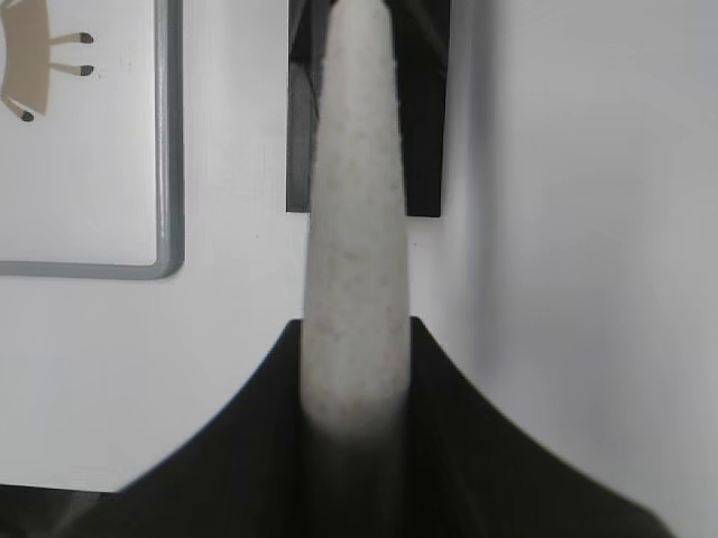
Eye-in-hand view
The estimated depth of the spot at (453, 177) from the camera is 27.7 cm.
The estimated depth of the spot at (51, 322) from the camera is 29.6 cm.
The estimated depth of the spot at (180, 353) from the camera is 29.5 cm.
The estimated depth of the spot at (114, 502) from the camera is 6.1 cm.
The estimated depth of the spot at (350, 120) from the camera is 9.4 cm.
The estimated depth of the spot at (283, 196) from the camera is 28.3 cm.
